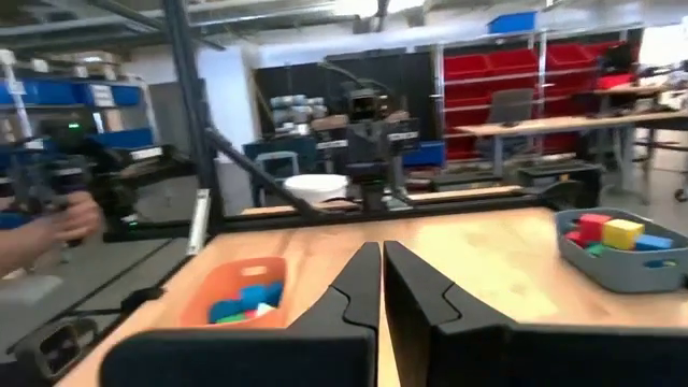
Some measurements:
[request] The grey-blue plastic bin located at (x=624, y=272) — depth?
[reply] around 15.9 in
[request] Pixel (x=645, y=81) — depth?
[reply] around 132.7 in
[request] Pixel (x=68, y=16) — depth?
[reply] around 149.9 in
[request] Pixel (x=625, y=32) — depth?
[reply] around 139.9 in
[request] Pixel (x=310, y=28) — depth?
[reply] around 173.7 in
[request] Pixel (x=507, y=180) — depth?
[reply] around 108.5 in
